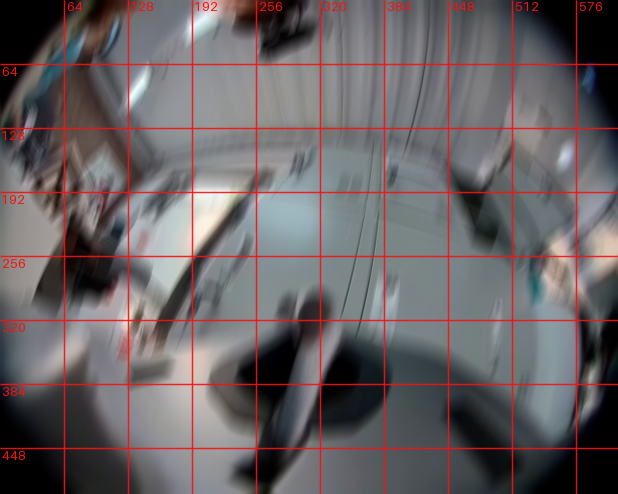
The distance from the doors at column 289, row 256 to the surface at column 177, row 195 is 312.8 centimetres.
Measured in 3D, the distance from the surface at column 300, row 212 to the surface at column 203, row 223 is 174.8 centimetres.
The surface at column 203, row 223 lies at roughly 153.8 centimetres from the camera.
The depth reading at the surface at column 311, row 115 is 132.0 centimetres.
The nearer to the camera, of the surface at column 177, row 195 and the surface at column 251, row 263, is the surface at column 251, row 263.
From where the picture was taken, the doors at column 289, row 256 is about 28.1 centimetres away.
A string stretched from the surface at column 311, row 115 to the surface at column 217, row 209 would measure 160.5 centimetres.
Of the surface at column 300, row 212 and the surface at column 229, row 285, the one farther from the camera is the surface at column 300, row 212.
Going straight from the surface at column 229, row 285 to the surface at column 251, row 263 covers 6.1 centimetres.
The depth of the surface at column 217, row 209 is 165.6 centimetres.
